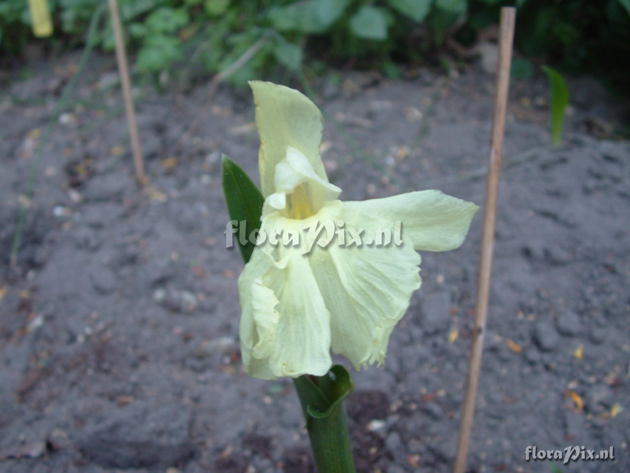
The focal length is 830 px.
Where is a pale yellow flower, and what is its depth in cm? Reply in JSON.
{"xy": [334, 270], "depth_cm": 19.7}
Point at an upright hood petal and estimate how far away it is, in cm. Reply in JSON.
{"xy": [284, 128], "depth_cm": 20.8}
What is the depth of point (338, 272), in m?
0.197
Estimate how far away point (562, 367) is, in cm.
31.1
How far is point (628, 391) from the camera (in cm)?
29.8
